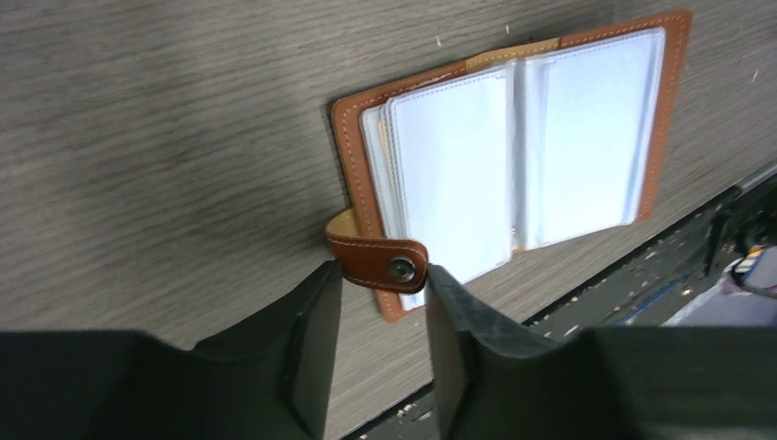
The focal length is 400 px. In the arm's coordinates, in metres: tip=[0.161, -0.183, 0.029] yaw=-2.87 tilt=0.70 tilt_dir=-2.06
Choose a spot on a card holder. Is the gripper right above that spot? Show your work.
Card holder: at (589, 183)
Spot straight below the gripper: (380, 270)
Gap right in the image ~ 0.111 m
Gap up in the image ~ 0.020 m
Image right, in the arm's axes = (cos(yaw), sin(yaw)) = (cos(-2.87), sin(-2.87)) = (-0.963, -0.268)
Image up, in the arm's axes = (-sin(yaw), cos(yaw)) = (0.268, -0.963)
Move = gap right * image right + gap up * image up = 0.111 * (-0.963, -0.268) + 0.020 * (0.268, -0.963) = (-0.102, -0.049) m
Goal = tip + move = (0.161, -0.183) + (-0.102, -0.049) = (0.059, -0.232) m
Distance to move = sqrt((-0.102)**2 + (-0.049)**2) = 0.113 m
Lined up (within 0.02 m)? 0.113 >= 0.02, so no
